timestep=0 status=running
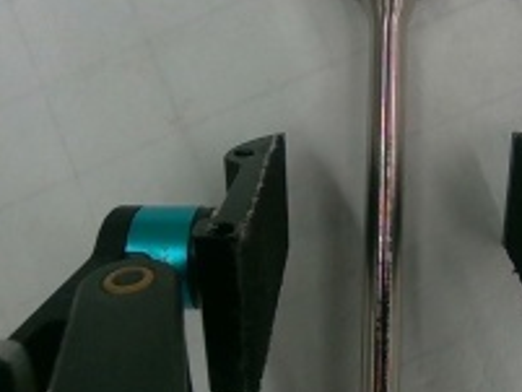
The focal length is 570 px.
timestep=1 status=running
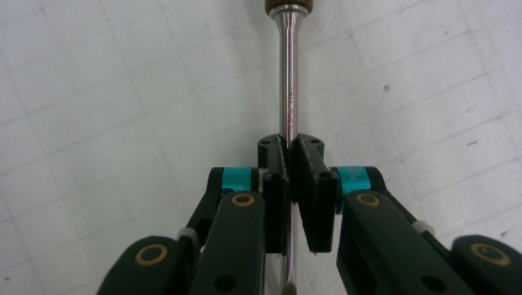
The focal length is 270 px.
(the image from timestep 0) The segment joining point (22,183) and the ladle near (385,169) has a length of 7 centimeters.
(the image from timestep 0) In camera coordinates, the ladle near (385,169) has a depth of 9 centimeters.
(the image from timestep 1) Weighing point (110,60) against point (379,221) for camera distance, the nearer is point (379,221).
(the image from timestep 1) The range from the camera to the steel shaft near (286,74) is 10 centimeters.
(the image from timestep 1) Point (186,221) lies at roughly 11 centimeters from the camera.
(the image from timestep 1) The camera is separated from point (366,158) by 11 centimeters.
